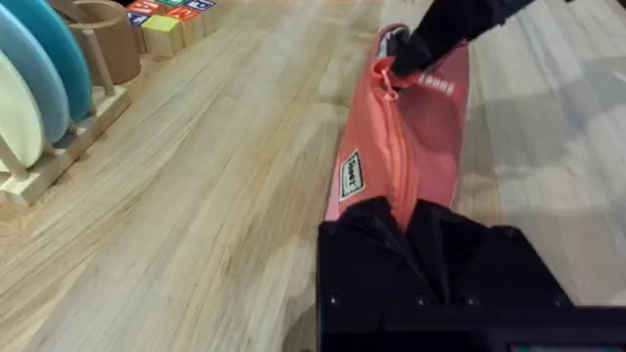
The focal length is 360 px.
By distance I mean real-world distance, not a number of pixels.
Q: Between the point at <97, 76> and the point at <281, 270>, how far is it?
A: roughly 22 cm
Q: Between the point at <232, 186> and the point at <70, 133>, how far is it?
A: roughly 13 cm
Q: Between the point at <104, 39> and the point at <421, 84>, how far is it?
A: roughly 27 cm
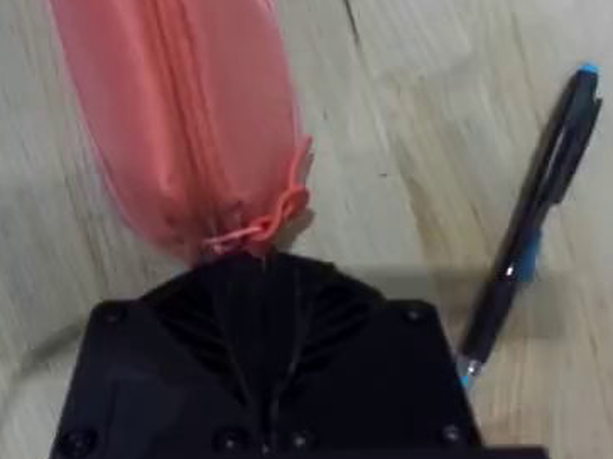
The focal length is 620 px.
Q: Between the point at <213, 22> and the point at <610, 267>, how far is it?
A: roughly 19 cm
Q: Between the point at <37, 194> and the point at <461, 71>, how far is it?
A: roughly 19 cm
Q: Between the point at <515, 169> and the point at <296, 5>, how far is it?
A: roughly 12 cm
